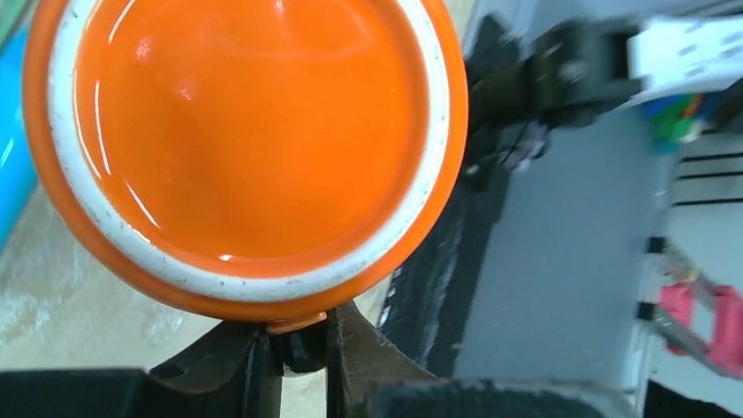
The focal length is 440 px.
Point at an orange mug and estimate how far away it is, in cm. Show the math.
Position in the image: (244, 96)
Opposite edges: (30, 143), (464, 143)
Size in the image = 464 - 30 = 434 px
Physical size: about 9.0 cm
Distance = focal length * physical size / size in the image = 440 * 9.0 / 434 = 9.1 cm
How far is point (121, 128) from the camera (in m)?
0.090
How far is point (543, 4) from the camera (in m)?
0.572
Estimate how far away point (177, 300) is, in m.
0.091
